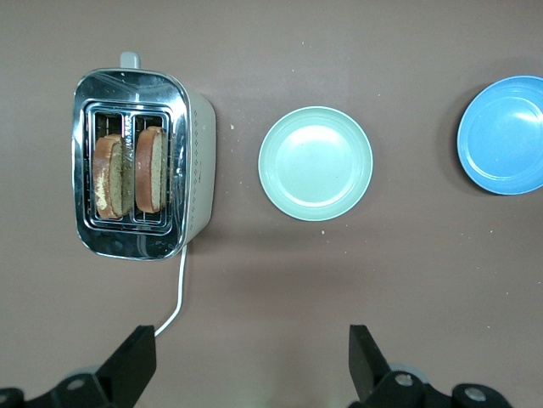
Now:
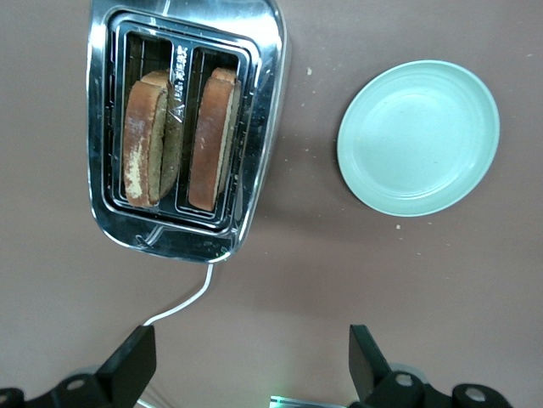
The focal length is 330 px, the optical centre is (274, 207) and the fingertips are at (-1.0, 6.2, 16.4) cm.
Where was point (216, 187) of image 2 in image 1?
[153, 195]
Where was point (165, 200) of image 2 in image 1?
[127, 216]
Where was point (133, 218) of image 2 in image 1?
[106, 232]
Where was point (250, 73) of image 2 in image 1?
[170, 125]
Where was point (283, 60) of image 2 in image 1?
[190, 115]
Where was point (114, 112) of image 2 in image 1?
[89, 162]
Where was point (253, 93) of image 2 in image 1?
[173, 137]
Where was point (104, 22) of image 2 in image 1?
[81, 109]
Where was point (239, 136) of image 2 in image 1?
[170, 165]
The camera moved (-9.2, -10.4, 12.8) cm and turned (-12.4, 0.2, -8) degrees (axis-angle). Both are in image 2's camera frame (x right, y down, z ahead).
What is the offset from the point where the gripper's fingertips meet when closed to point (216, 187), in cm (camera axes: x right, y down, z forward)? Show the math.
Match in image 1: (153, 195)
Lens distortion: small
Corrected for the turn = (153, 195) rotated by (12.4, -0.2, 8) degrees = (155, 104)
Parallax in y = 104 - 187 = -83 px
Pixels from centre = 104 - 207 = -103 px
Depth = (focal length * move down - pixels from centre * move ahead) / parallax = (330 * (-10.4) - (-103) * 12.8) / (-83) = (-3432 - (-1318.4)) / (-83) = -2113.6 / (-83) = 25.5 cm
Right of the camera = (x - centre x) * depth / focal length = (216 - 274) * 25.5 / 330 = -4.5 cm
Down from the camera = (y - centre y) * depth / focal length = (187 - 207) * 25.5 / 330 = -1.5 cm
Offset = (right, down, depth) - fingertips = (-4.5, -1.5, 25.5) - (-1.0, 6.2, 16.4) = (-3.5, -7.7, 9.1) cm
Between the fingers? no
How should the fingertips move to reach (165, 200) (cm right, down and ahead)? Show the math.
Match in image 1: (127, 216)
Lens distortion: small
Corrected for the turn = (127, 216) rotated by (12.4, -0.2, 8) degrees = (127, 123)
Parallax in y = 123 - 200 = -77 px
Pixels from centre = 123 - 207 = -84 px
Depth = (focal length * move down - pixels from centre * move ahead) / parallax = (330 * (-10.4) - (-84) * 12.8) / (-77) = (-3432 - (-1075.2)) / (-77) = -2356.8 / (-77) = 30.6 cm
Right of the camera = (x - centre x) * depth / focal length = (165 - 274) * 30.6 / 330 = -10.1 cm
Down from the camera = (y - centre y) * depth / focal length = (200 - 207) * 30.6 / 330 = -0.6 cm
Offset = (right, down, depth) - fingertips = (-10.1, -0.6, 30.6) - (-1.0, 6.2, 16.4) = (-9.1, -6.8, 14.2) cm
Between the fingers? no
